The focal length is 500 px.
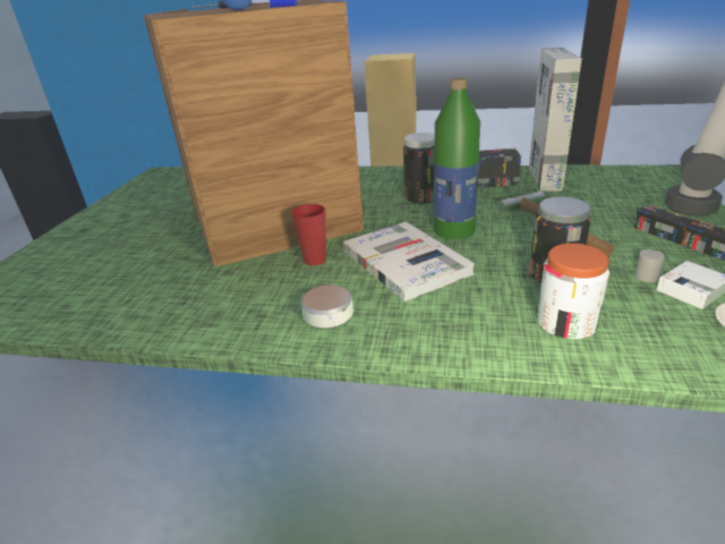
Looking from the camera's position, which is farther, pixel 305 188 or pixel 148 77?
pixel 148 77

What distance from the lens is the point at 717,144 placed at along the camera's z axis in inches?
39.38

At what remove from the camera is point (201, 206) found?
3.124ft

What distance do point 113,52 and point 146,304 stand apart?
1.505 m

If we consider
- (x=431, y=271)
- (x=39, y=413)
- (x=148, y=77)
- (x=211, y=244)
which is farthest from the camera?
(x=148, y=77)

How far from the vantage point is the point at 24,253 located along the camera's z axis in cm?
113.3

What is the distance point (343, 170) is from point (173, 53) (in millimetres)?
374

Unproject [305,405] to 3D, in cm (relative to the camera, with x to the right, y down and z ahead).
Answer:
(-19.8, 46.0, 173.0)

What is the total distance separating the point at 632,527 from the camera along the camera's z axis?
128.3 cm

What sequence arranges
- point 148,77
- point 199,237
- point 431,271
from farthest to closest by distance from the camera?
point 148,77 → point 199,237 → point 431,271

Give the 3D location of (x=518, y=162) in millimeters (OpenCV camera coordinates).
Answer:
(388, -272, 1245)

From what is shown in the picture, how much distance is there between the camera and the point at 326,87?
0.940 metres

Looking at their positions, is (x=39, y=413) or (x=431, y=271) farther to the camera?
(x=39, y=413)

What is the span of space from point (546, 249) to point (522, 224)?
25.5 centimetres

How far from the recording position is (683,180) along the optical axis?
1047mm

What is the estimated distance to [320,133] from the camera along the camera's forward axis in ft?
3.197

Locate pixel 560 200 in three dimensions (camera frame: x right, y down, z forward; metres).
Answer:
(0.337, -0.123, 0.852)

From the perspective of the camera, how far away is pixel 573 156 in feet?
6.671

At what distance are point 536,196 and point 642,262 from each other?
346mm

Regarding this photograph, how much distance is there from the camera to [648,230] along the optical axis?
1.010m

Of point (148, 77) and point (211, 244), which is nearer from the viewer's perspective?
point (211, 244)

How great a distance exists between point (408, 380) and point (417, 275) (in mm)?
229

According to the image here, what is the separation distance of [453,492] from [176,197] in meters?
1.123
